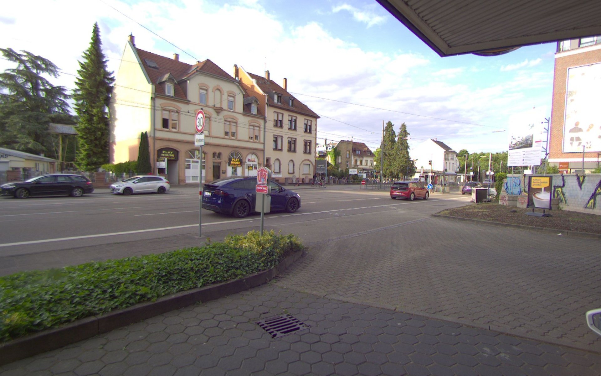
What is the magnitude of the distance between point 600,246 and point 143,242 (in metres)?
10.5

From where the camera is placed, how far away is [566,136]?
105ft

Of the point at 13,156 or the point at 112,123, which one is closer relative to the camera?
the point at 13,156

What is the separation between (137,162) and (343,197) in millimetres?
21879

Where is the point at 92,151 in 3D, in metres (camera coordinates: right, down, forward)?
(-27.13, -4.79, 39.76)

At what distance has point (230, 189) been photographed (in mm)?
12407

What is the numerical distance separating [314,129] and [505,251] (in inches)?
1899

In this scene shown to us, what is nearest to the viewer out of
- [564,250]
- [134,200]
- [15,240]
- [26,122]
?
[564,250]

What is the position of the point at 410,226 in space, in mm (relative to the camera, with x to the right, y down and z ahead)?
(3684, 1194, 10564)

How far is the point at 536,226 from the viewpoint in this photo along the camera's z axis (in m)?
9.41

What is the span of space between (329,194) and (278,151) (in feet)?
73.5

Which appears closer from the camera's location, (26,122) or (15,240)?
(15,240)

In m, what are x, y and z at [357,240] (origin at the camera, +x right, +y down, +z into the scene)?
(1.46, 1.30, 8.28)

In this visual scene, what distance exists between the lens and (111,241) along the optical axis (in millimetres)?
7341

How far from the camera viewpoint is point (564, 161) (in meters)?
32.1

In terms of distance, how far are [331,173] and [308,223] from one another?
54.4m

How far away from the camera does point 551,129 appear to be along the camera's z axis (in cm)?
3289

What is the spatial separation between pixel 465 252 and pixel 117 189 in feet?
80.4

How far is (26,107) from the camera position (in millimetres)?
68095

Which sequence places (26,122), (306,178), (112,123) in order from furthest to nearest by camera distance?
(26,122) → (306,178) → (112,123)

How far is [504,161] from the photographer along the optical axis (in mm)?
19459

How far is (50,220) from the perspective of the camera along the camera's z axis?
33.5ft

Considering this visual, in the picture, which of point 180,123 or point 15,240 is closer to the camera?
point 15,240
